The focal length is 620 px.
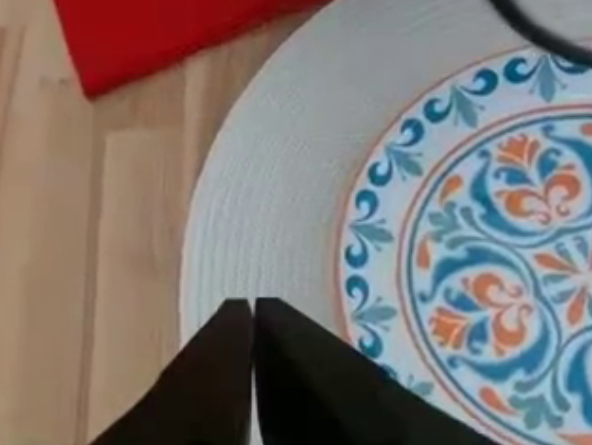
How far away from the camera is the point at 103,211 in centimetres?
30.9

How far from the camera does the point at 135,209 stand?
1.010ft

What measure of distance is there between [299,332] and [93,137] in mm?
264

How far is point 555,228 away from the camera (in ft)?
0.926

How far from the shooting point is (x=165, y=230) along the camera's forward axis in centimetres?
30.3

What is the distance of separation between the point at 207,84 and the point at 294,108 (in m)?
0.050

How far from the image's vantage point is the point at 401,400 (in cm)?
7.1

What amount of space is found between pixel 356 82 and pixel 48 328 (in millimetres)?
198

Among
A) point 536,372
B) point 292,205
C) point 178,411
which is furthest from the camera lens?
point 292,205

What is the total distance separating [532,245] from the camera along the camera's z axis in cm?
28.1

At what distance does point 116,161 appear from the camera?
0.315 meters

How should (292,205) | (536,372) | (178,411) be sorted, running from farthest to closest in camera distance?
1. (292,205)
2. (536,372)
3. (178,411)

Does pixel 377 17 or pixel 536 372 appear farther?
pixel 377 17

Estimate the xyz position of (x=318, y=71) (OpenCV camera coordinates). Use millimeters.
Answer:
(10, -77, 315)

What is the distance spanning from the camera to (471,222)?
285 mm

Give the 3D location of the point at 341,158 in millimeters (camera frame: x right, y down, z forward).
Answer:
(20, -31, 301)

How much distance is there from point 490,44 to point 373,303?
0.138 m

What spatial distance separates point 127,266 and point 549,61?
0.216 meters

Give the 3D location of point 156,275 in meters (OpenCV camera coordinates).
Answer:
(-0.070, 0.026, 0.297)

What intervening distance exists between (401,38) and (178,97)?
0.117 m

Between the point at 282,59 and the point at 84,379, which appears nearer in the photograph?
the point at 84,379

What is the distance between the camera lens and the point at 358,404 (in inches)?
2.68
